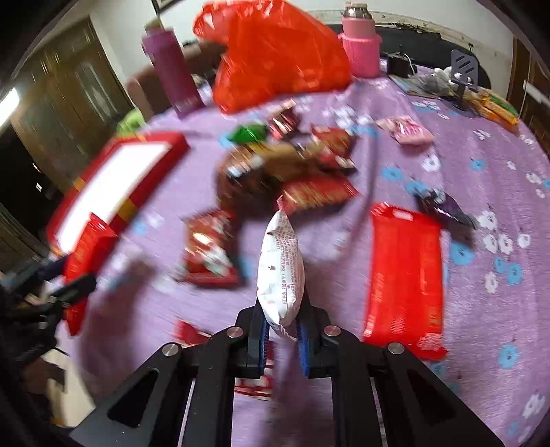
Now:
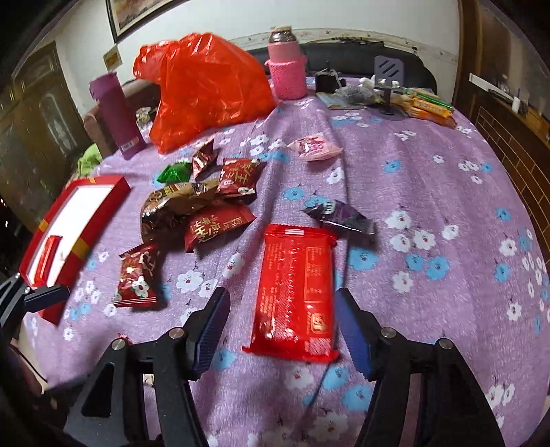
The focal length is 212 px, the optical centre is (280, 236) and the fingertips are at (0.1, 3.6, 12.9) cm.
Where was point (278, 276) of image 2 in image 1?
[393, 262]
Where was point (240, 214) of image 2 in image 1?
[343, 186]
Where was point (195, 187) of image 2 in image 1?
[297, 149]
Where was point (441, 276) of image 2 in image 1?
[517, 282]
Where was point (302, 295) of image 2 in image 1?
[418, 285]
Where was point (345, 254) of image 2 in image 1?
[449, 247]
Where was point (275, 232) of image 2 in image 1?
[383, 213]
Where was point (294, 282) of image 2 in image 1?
[409, 271]
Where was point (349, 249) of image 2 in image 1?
[451, 241]
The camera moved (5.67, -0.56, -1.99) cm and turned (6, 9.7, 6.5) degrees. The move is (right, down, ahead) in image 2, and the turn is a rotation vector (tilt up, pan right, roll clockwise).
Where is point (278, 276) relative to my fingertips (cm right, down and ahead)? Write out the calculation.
Match in image 1: (393, 262)
Lens distortion: too large to triangulate
Depth ≈ 15.3 cm
Right of the camera = (x - centre x) × depth / focal length = (278 - 280) × 15.3 / 212 = -0.1 cm
Down from the camera = (y - centre y) × depth / focal length = (276 - 236) × 15.3 / 212 = 2.9 cm
From the fingertips = (right, down, depth) - fingertips = (-0.1, 2.9, 15.3) - (0.1, 3.6, 12.9) = (-0.2, -0.7, 2.4) cm
Would closing now pinch that exact spot? no
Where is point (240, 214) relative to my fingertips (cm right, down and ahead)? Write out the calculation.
Match in image 1: (343, 186)
Lens distortion: small
Without the rotation = (343, 186) rotated by (-6, -9.7, -6.5) degrees = (300, 206)
Shift in x = 300 - 240 = 60 px
Pixels from centre = 300 - 280 = 20 px
Depth = (focal length × move right - pixels from centre × move ahead) / shift = (212 × 5.67 - 20 × (-1.99)) / 60 = (1202.04 - (-39.8)) / 60 = 1241.84 / 60 = 20.7 cm
Right of the camera = (x - centre x) × depth / focal length = (240 - 280) × 20.7 / 212 = -3.9 cm
Down from the camera = (y - centre y) × depth / focal length = (214 - 236) × 20.7 / 212 = -2.1 cm
From the fingertips = (right, down, depth) - fingertips = (-3.9, -2.1, 20.7) - (0.1, 3.6, 12.9) = (-4.0, -5.7, 7.8) cm
Would closing now pinch that exact spot? no
